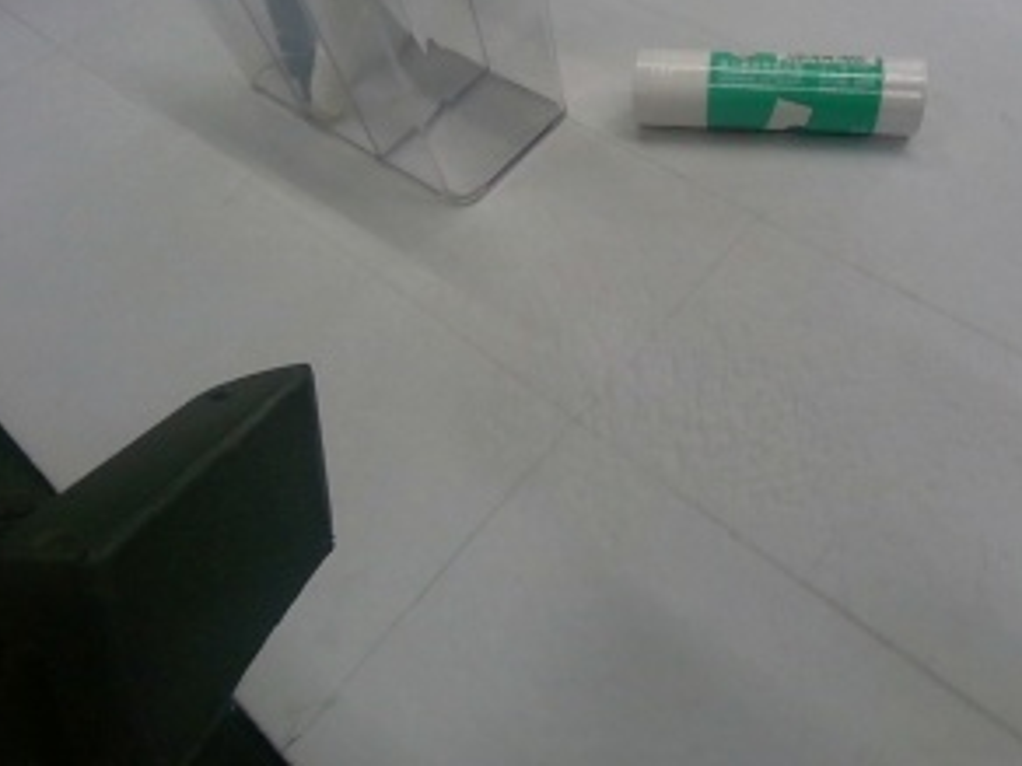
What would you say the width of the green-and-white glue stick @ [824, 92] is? 2.4 cm
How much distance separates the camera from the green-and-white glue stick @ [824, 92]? 25.0 cm
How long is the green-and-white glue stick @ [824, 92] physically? 9.5 cm
